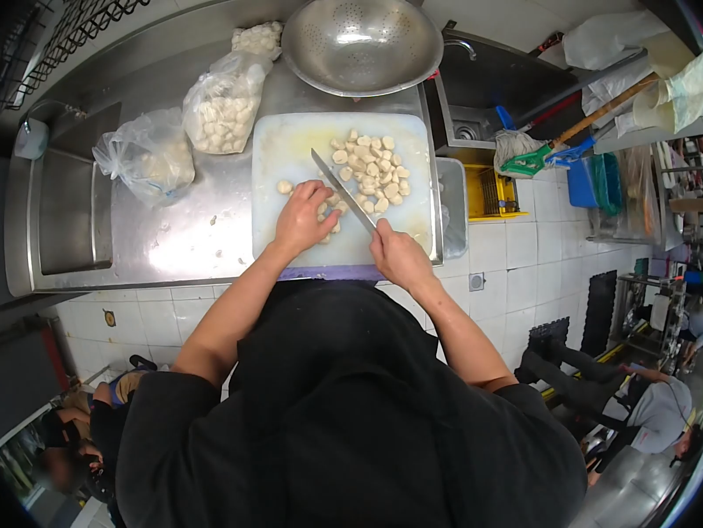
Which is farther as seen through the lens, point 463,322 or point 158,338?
point 158,338

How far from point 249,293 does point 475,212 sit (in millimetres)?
1336

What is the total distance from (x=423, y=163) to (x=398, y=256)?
0.258m

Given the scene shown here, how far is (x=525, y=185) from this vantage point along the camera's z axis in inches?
60.89

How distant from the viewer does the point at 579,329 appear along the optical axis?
170.7 centimetres

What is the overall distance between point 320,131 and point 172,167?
1.064 feet

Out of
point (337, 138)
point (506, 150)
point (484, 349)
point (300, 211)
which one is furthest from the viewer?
point (506, 150)

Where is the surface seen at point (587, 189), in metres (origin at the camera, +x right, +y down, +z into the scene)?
(1.754, -0.533, 1.368)

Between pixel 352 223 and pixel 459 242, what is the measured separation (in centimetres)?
63.9

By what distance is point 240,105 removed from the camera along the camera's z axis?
44.5 cm

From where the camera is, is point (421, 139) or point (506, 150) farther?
point (506, 150)

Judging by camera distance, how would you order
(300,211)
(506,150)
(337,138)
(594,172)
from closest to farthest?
1. (300,211)
2. (337,138)
3. (506,150)
4. (594,172)

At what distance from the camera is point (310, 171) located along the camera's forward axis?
21.15 inches

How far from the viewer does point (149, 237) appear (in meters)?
0.538

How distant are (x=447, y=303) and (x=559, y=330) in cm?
208.5

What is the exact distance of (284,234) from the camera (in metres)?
0.473

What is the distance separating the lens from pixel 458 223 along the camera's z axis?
3.384ft

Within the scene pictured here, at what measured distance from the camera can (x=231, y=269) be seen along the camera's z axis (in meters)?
0.569

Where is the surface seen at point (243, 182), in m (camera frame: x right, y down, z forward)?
(-0.245, -0.181, 0.557)

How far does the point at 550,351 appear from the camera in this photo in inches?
65.53

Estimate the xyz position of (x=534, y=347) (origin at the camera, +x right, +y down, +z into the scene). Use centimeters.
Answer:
(140.5, 65.6, 166.1)

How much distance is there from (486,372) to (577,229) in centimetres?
212.8
